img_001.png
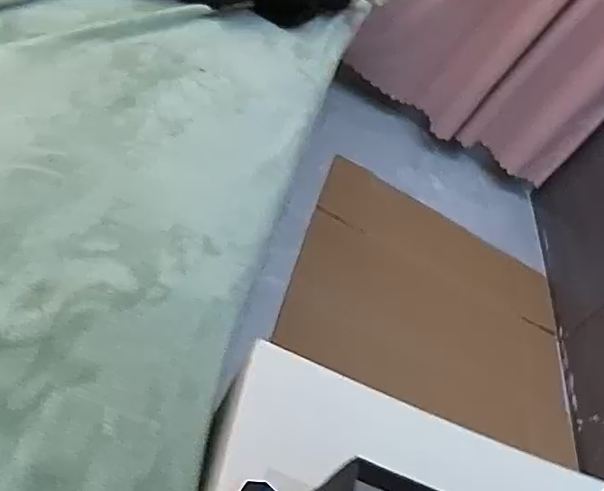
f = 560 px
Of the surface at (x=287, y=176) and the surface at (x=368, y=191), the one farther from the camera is the surface at (x=368, y=191).
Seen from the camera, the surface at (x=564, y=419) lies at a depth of 104 centimetres.
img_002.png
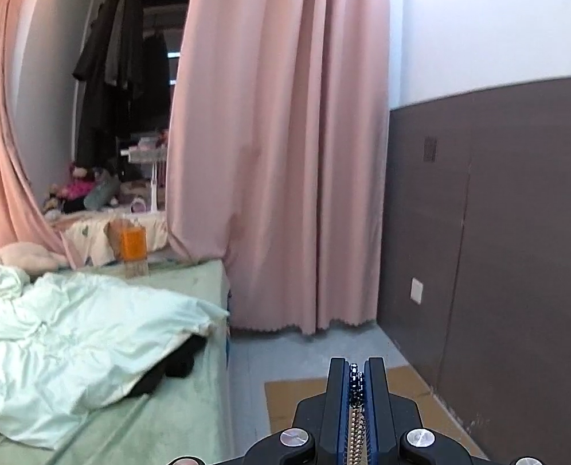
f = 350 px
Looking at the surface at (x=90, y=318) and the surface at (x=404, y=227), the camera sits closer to the surface at (x=90, y=318).
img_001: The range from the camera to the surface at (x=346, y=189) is 127 centimetres.
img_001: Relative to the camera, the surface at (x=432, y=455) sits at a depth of 30 centimetres.
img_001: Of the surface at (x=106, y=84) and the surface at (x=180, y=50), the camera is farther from the surface at (x=180, y=50).
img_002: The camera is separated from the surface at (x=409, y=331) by 147 centimetres.
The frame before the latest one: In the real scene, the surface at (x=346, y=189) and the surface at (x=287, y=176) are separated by 83 centimetres, point to point.
